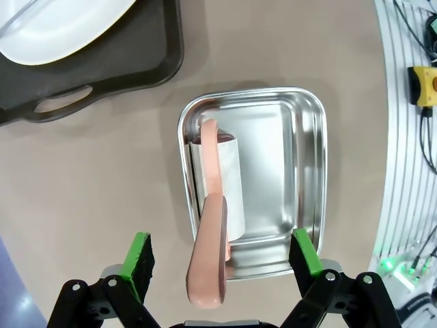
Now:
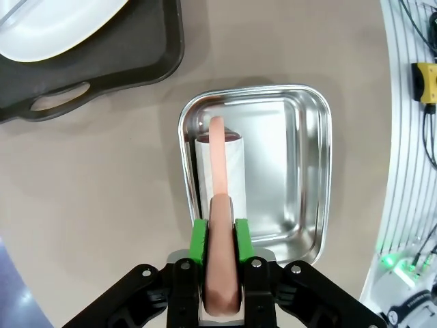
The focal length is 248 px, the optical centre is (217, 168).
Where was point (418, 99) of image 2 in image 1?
[415, 102]
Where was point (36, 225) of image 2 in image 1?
[37, 226]
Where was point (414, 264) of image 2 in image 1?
[414, 267]
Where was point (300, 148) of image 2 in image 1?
[296, 150]
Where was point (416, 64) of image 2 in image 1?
[412, 68]
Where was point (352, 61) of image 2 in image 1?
[347, 65]
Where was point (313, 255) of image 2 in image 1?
hidden
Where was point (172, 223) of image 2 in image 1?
[171, 224]
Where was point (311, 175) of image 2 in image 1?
[307, 176]
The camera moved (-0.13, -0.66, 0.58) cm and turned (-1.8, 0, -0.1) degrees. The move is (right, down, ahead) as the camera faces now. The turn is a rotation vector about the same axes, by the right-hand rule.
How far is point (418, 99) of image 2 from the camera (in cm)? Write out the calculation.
In image 1: (415, 102)
Lens distortion: too large to triangulate
Depth by eye ~ 36.9 cm
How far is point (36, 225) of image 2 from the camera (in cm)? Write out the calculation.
In image 1: (37, 226)
Lens distortion: too large to triangulate
Depth by eye ~ 28.2 cm
